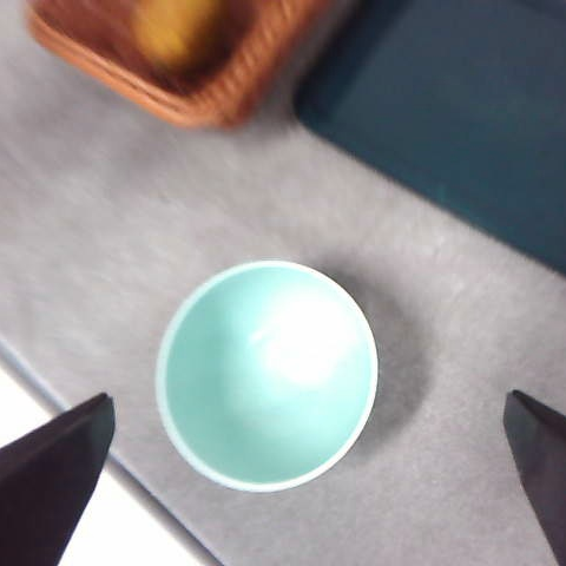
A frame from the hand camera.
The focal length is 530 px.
The bowl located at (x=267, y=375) is positioned to the gripper's left.
Along the tool axis, the bowl sits beyond the tool tip by 181 mm.
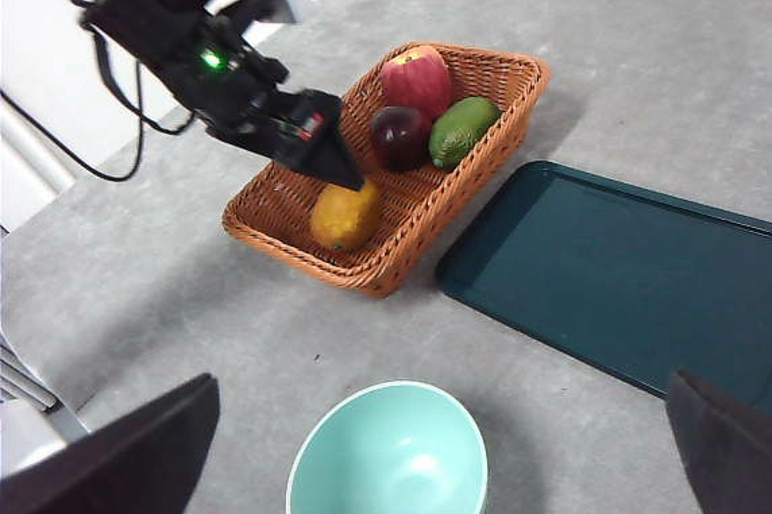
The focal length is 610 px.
The dark green tray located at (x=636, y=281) is positioned to the gripper's right.
Along the tool axis, the dark green tray sits beyond the tool tip by 305 mm.
